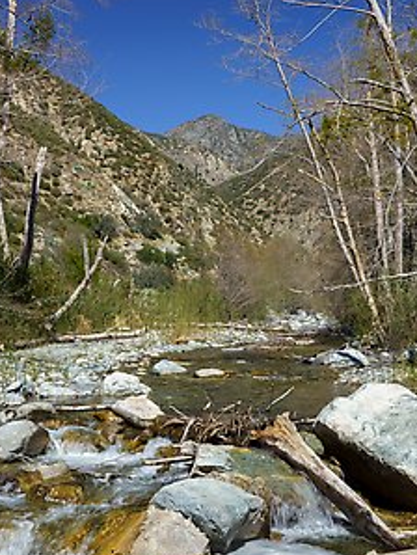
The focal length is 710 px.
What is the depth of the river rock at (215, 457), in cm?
523.2
